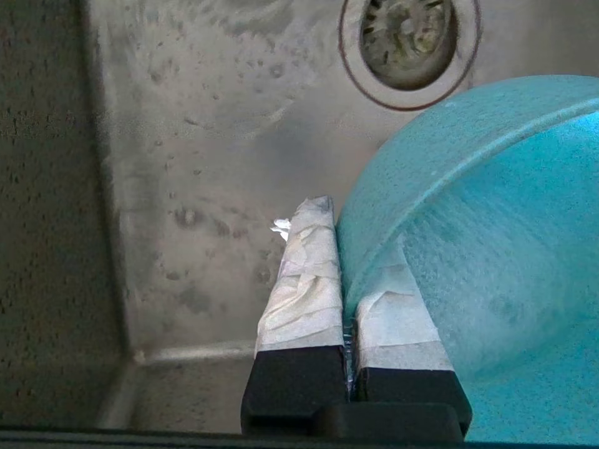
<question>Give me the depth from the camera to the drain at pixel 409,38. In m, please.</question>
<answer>Looks like 0.33 m.</answer>
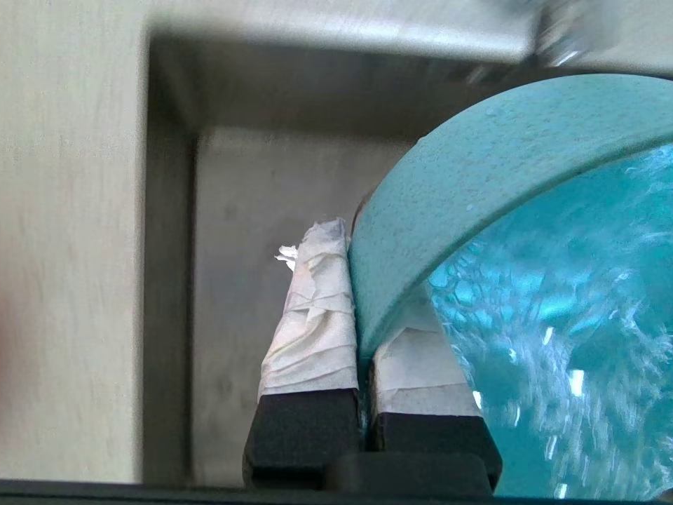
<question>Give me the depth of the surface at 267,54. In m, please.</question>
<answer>Looks like 0.34 m.</answer>
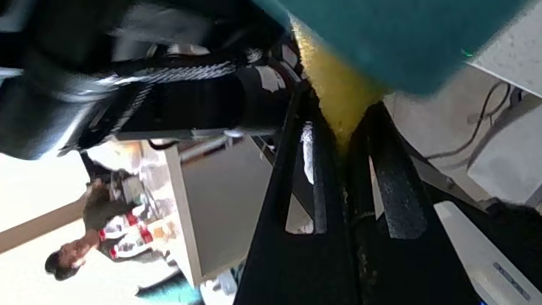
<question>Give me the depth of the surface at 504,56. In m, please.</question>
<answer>Looks like 0.32 m.</answer>
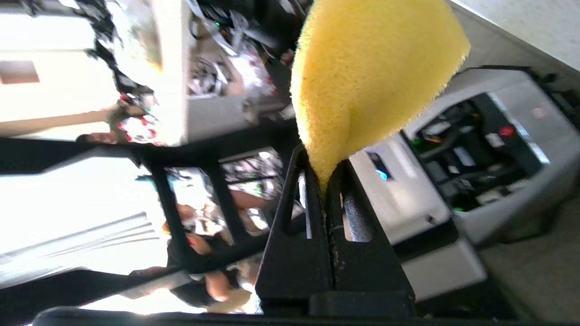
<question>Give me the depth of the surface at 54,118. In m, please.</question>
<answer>Looks like 3.20 m.</answer>
